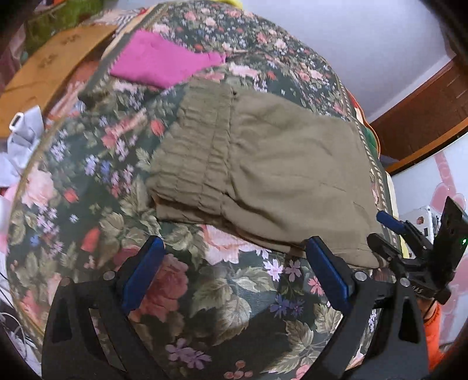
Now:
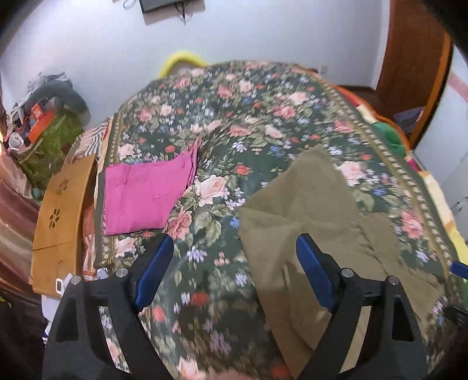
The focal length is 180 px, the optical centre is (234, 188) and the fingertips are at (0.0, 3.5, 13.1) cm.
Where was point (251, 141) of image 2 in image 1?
[280, 67]
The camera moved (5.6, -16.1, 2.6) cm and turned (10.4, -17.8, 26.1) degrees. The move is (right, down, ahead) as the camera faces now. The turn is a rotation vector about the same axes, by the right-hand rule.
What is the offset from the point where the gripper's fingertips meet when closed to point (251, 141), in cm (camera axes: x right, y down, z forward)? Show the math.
Same point in image 1: (280, 67)
Lens distortion: too large to triangulate
Estimated depth ≈ 30.6 cm
Right of the camera ≈ 2.9 cm
Down from the camera ≈ -8.3 cm
From the fingertips = (right, down, depth) − fingertips = (2.9, -8.3, 30.6) − (0.0, 3.5, 13.1) = (2.9, -11.8, 17.5) cm
Would the fingertips close on that exact spot? no
